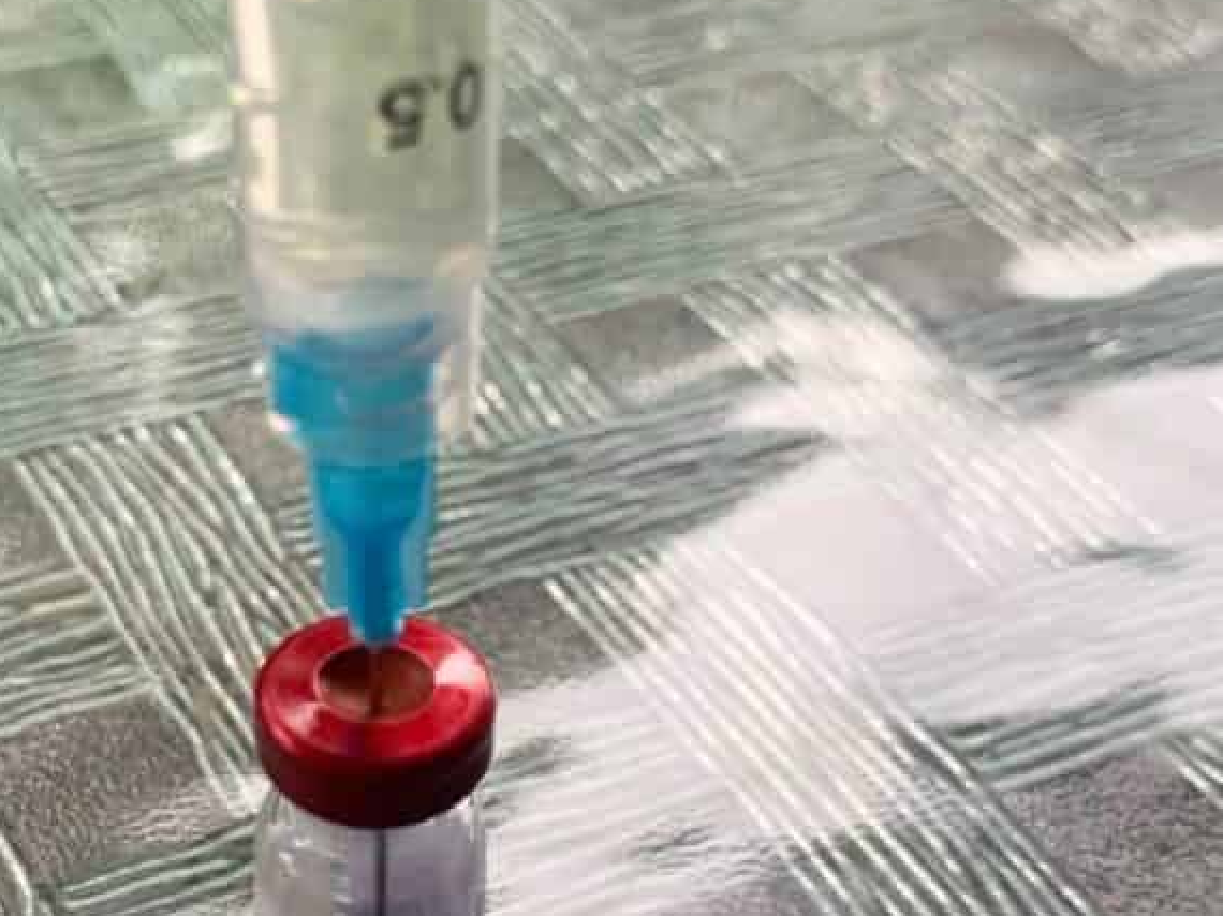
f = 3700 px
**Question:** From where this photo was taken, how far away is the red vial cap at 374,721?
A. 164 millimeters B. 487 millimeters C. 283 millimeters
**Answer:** A

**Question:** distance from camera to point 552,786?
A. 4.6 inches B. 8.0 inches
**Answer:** B

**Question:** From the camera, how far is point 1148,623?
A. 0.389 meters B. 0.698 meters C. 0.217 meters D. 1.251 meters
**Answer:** C

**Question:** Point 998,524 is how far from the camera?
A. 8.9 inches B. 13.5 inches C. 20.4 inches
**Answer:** A

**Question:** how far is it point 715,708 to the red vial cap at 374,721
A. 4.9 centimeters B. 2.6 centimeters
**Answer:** A

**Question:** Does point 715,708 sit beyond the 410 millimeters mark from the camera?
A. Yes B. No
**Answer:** B

